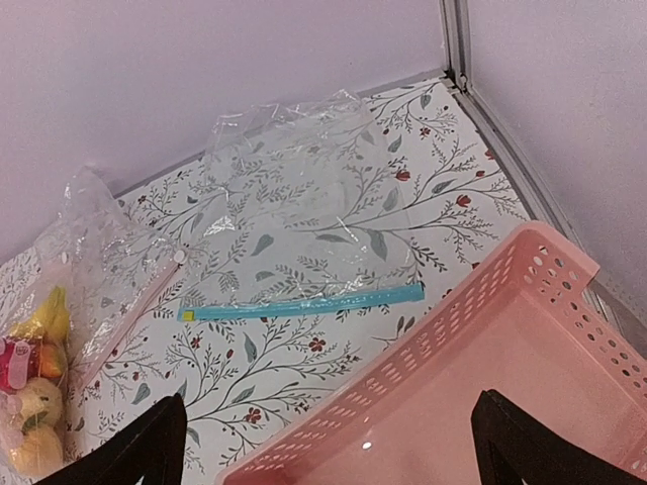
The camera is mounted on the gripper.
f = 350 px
For this image, is the surface at (360, 320) less than 170 millimetres away from the camera? Return a boolean.
False

For this image, is the teal strip at (304, 302) less than 600 millimetres away from the camera? Return a boolean.
True

For this image, is the zipper at (137, 308) less than 540 millimetres away from the camera? Return a boolean.
True

For this image, is the surface at (271, 130) less than 700 millimetres away from the camera? Return a boolean.
True

For this image, is the surface at (541, 295) less than 400 millimetres away from the camera? Return a boolean.
True

